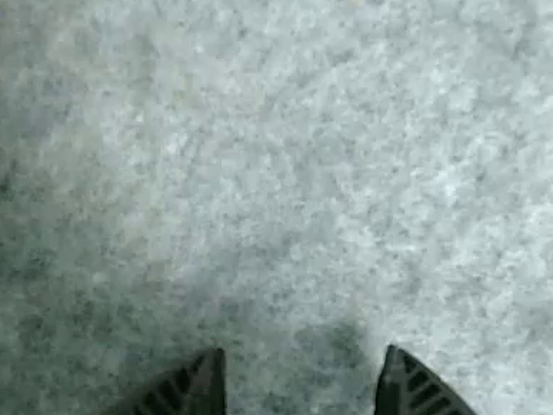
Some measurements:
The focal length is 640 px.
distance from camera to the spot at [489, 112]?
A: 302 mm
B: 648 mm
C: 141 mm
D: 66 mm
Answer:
C
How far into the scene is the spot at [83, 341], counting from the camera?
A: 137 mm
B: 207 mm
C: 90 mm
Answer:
A
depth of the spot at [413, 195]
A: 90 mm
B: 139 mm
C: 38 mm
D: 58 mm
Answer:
B
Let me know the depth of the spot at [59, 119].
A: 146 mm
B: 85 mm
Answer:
A
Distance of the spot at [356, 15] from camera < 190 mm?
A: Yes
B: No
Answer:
A
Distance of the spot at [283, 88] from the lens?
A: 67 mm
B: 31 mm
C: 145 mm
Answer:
C
